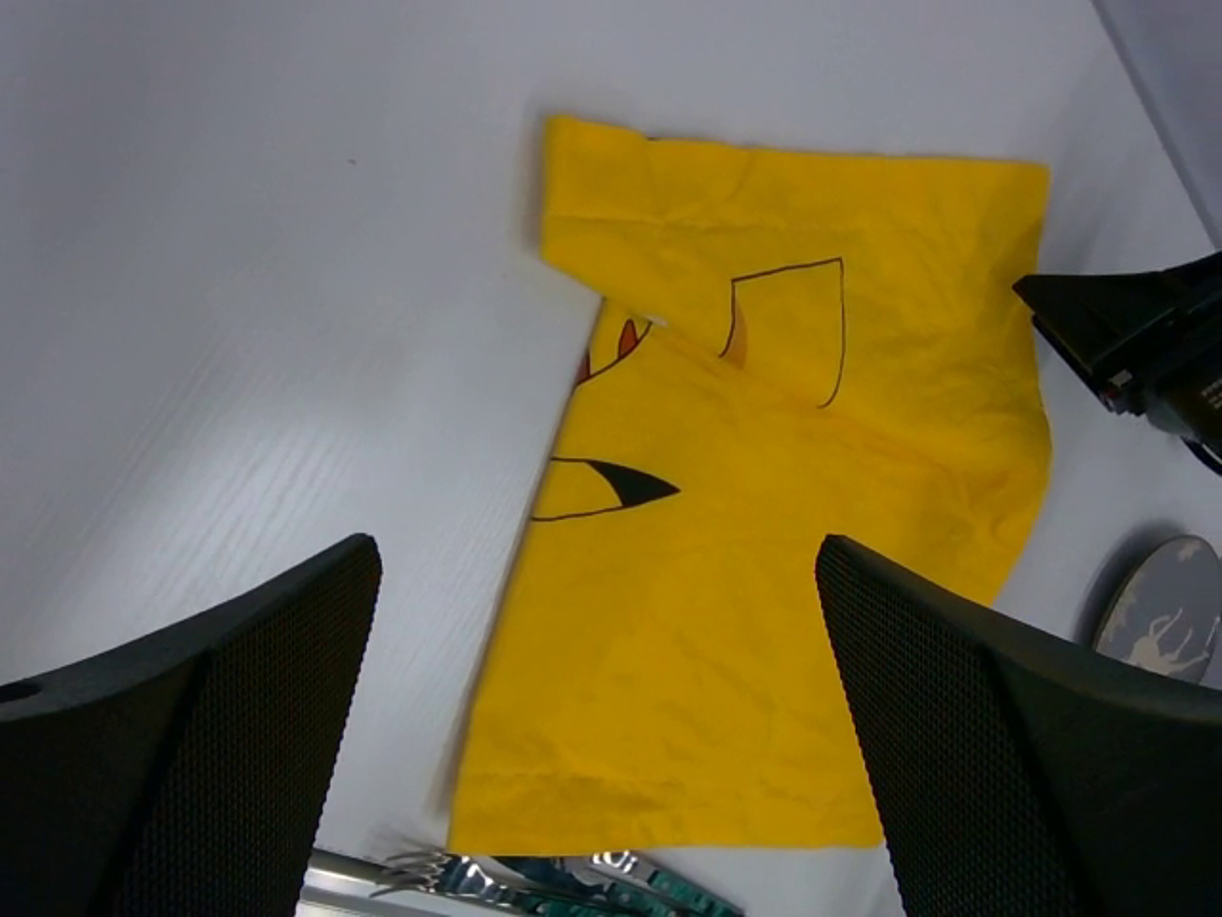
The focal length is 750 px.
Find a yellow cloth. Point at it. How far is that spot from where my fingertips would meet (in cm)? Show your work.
Where the fingertips would meet: pixel (595, 554), depth ≈ 14.9 cm
Yellow cloth: pixel (812, 367), depth ≈ 42.6 cm
Ahead = object depth − fingertip depth = 42.6 − 14.9 = 27.7 cm
Right of the fingertips ≈ 11.7 cm
Down from the fingertips ≈ -7.2 cm
Straight-line distance = √(ahead² + right² + down²) = √(27.7² + 11.7² + (-7.2)²) = 30.9 cm
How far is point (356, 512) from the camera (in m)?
0.351
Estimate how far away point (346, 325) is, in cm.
33.2
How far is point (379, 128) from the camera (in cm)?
32.2
